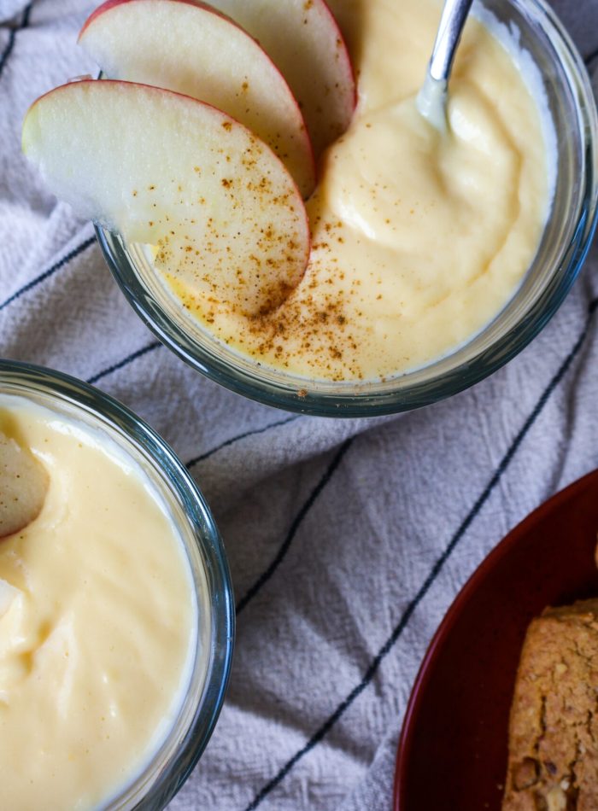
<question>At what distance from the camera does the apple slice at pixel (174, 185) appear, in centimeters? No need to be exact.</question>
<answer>28 cm.</answer>
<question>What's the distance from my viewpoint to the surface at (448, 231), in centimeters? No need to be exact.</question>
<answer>29 cm.</answer>
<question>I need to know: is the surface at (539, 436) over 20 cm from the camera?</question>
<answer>Yep.</answer>
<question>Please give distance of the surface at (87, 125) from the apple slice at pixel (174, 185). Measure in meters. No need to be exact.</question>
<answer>0.02 m.</answer>
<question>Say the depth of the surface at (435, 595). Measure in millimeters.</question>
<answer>341 mm.</answer>
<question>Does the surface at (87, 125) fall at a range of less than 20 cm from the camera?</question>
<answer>Nope.</answer>
